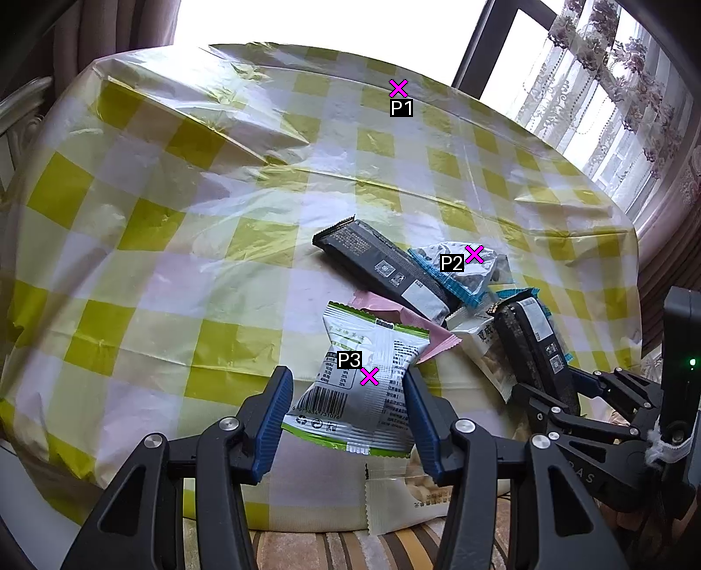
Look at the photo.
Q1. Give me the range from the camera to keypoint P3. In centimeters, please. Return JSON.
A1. {"estimate_cm": 10.6}

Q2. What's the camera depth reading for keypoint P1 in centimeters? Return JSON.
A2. {"estimate_cm": 36.7}

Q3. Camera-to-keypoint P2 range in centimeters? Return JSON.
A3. {"estimate_cm": 21.7}

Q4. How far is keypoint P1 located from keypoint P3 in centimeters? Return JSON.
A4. {"estimate_cm": 49.9}

